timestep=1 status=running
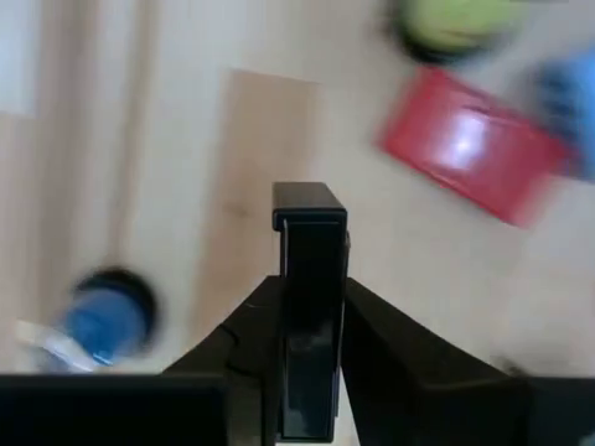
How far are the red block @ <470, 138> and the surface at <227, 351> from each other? Approx. 12.6 cm.
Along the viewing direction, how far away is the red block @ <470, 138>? Approx. 15.1 cm.
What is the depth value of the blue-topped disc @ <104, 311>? Approx. 16.8 cm.
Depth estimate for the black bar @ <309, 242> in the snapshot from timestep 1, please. Approx. 8.4 cm.
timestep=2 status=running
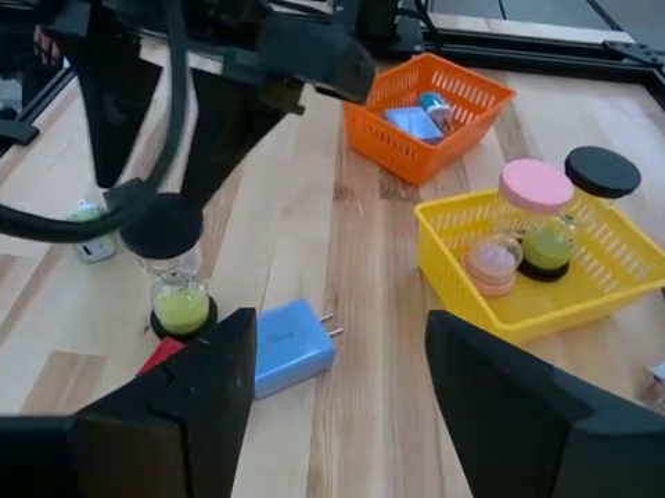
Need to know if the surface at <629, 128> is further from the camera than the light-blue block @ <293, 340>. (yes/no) Yes.
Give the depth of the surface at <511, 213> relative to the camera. Approx. 31.1 cm.
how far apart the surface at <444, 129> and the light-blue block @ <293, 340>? Approx. 30.6 cm.
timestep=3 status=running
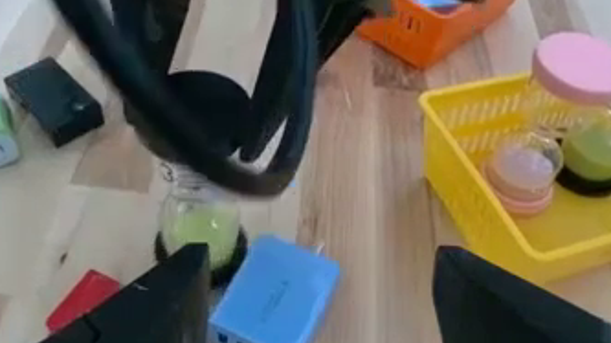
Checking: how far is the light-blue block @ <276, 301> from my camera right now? Approx. 27.3 cm.
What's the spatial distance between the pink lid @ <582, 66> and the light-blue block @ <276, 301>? Approx. 18.1 cm.
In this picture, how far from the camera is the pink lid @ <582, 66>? Approx. 28.7 cm.
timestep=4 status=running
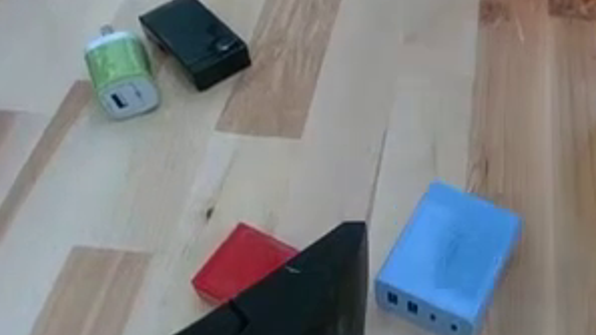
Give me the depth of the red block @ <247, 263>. Approx. 28.8 cm.
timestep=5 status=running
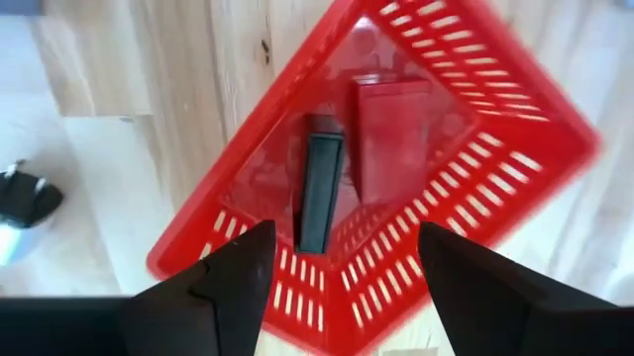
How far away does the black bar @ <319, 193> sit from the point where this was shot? Approx. 14.2 cm.
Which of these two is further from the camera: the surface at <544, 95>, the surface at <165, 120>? The surface at <165, 120>.
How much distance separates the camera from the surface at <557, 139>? Approx. 12.5 cm.
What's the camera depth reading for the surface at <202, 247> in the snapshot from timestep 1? Approx. 18.0 cm.
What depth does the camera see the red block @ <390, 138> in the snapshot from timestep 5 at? Approx. 15.6 cm.
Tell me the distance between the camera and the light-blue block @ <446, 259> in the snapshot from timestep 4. Approx. 26.4 cm.
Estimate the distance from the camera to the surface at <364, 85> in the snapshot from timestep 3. Approx. 41.9 cm.
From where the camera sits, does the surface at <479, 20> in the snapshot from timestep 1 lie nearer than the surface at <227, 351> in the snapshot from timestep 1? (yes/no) No.
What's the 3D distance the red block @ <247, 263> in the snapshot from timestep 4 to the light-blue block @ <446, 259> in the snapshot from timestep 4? Approx. 8.4 cm.
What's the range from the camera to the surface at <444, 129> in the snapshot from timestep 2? Approx. 48.1 cm.
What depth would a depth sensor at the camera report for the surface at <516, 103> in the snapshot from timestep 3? Approx. 35.6 cm.
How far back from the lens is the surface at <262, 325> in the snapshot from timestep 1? Approx. 7.5 cm.
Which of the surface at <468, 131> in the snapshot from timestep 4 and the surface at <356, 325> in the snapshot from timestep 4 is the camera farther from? The surface at <468, 131> in the snapshot from timestep 4.
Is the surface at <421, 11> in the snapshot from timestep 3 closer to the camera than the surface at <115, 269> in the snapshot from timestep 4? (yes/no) No.
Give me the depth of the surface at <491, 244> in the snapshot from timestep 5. Approx. 13.4 cm.
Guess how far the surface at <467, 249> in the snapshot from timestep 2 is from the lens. Approx. 36.7 cm.
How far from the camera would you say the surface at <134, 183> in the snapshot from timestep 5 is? Approx. 17.2 cm.
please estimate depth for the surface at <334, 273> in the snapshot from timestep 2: Approx. 35.6 cm.
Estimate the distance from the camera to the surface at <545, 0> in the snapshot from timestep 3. Approx. 51.3 cm.
